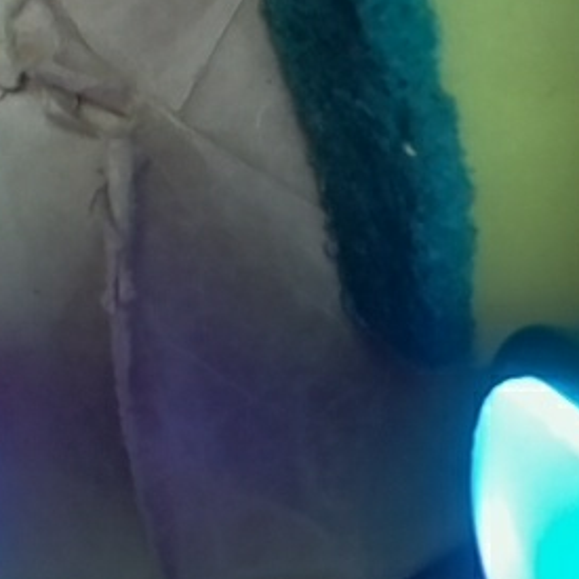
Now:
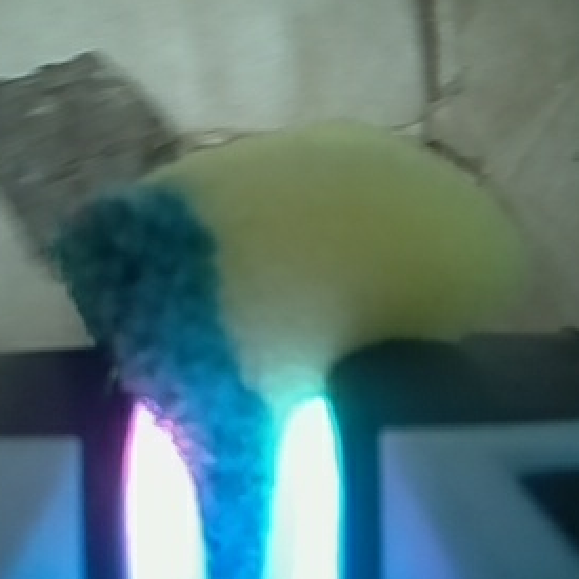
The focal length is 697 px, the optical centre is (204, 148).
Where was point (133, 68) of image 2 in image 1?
out of view
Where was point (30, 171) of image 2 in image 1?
out of view
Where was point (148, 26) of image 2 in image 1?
out of view
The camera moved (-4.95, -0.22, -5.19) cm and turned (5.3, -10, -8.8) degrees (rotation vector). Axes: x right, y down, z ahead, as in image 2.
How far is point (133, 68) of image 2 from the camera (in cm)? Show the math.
In image 1: out of view, so can't triangulate
Depth ≈ 13.5 cm
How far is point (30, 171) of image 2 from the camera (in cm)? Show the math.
In image 1: out of view, so can't triangulate
Depth ≈ 10.9 cm
